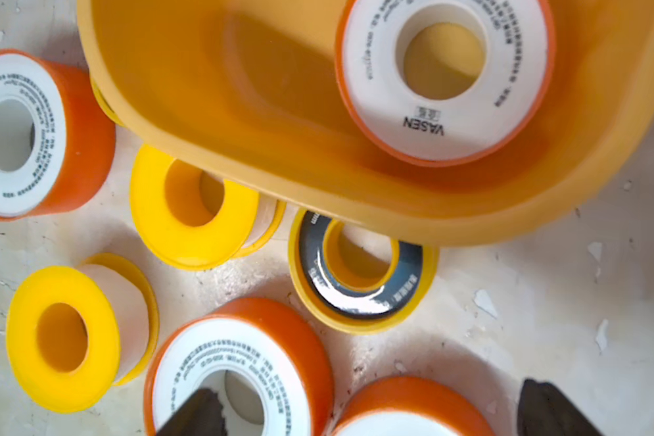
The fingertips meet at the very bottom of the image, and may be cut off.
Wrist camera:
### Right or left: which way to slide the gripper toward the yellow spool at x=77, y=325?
left

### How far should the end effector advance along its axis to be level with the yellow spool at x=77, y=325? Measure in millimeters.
80

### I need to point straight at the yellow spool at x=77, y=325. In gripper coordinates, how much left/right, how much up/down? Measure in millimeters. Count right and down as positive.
(-131, 59)

